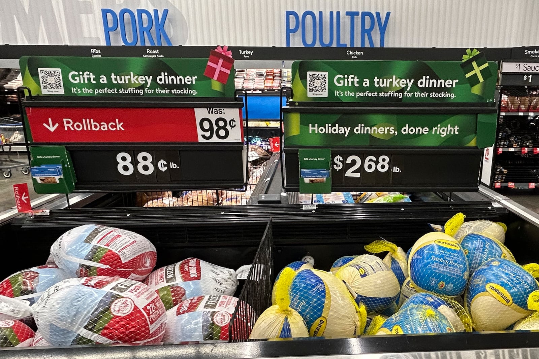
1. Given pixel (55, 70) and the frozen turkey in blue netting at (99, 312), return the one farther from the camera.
pixel (55, 70)
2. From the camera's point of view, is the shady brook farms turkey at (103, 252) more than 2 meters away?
no
